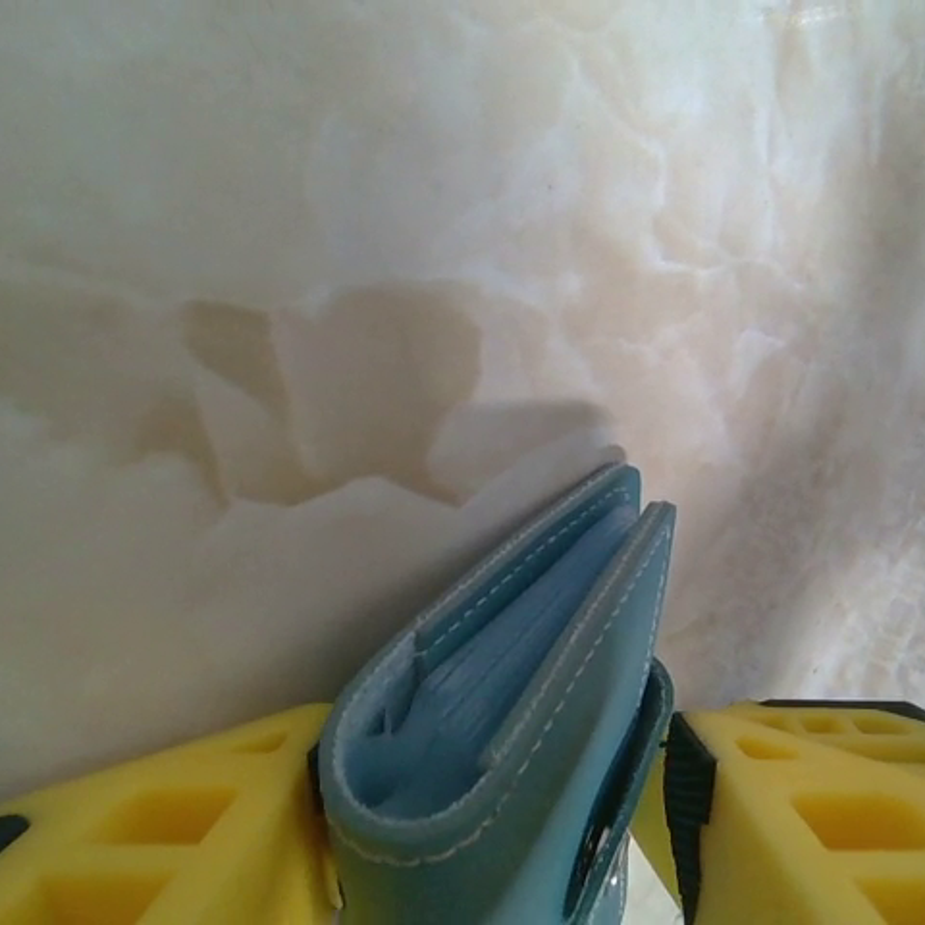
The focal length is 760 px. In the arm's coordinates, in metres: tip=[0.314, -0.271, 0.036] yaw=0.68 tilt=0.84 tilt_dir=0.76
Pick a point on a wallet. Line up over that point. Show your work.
Wallet: pixel (484, 756)
Going straight down, the gripper lands at: (514, 745)
Offset right in the image ~ -0.013 m
Offset up in the image ~ 0.011 m
Image right, in the arm's axes = (cos(yaw), sin(yaw)) = (cos(0.68), sin(0.68)) = (0.778, 0.629)
Image up, in the arm's axes = (-sin(yaw), cos(yaw)) = (-0.629, 0.778)
Move = offset right * image right + offset up * image up = -0.013 * (0.778, 0.629) + 0.011 * (-0.629, 0.778) = (-0.017, 0.000) m
Goal = tip + move = (0.314, -0.271) + (-0.017, 0.000) = (0.297, -0.271) m
Length of the move = sqrt((-0.017)**2 + 0.000**2) = 0.017 m
Lined up before the move (within 0.02 m)? 0.017 < 0.02, so yes
